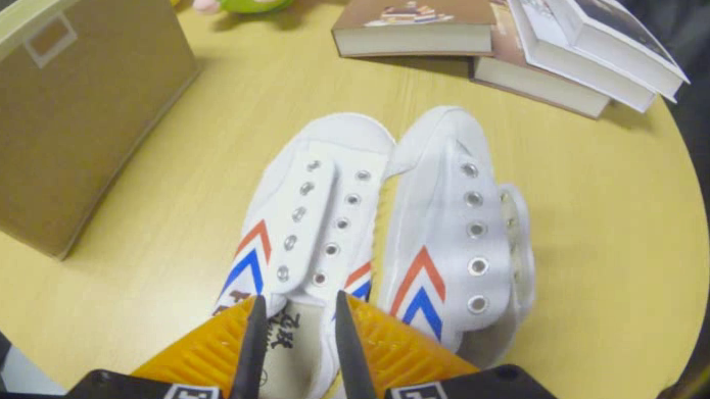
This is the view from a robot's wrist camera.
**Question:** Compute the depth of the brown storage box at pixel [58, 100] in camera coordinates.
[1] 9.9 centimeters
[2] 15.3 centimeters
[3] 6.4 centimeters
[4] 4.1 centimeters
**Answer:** [2]

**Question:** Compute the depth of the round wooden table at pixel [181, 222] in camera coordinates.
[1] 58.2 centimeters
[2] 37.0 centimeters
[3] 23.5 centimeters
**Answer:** [3]

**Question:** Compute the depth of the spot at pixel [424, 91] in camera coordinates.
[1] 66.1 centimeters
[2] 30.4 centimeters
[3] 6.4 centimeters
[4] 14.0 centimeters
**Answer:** [2]

